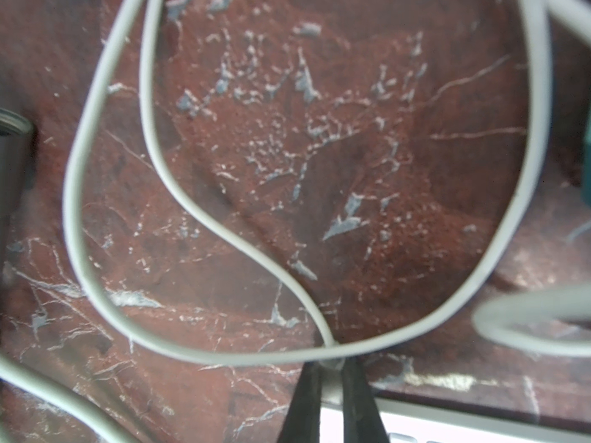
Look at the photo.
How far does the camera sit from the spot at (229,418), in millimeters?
135 millimeters
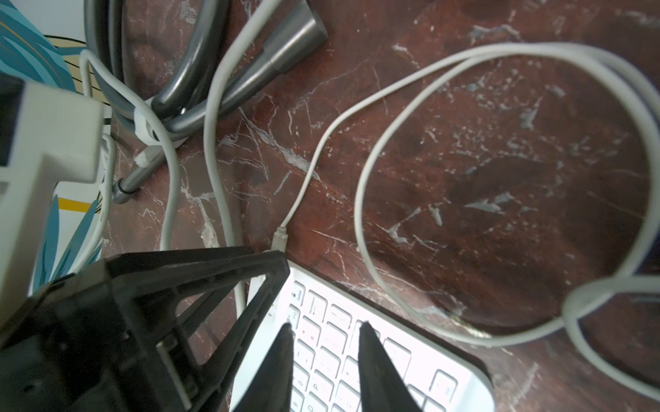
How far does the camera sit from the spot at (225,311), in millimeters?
200 millimeters
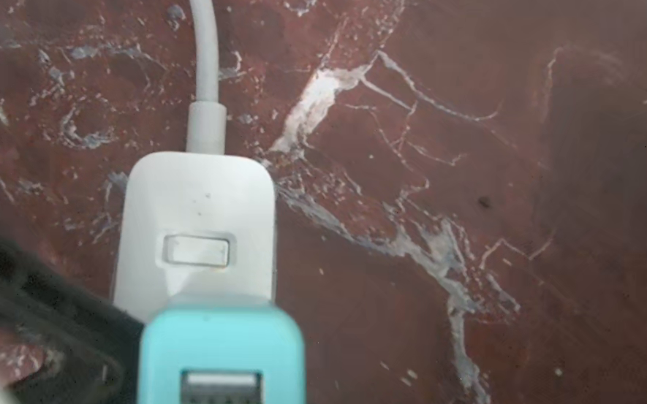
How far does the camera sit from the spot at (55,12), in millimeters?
149 millimeters
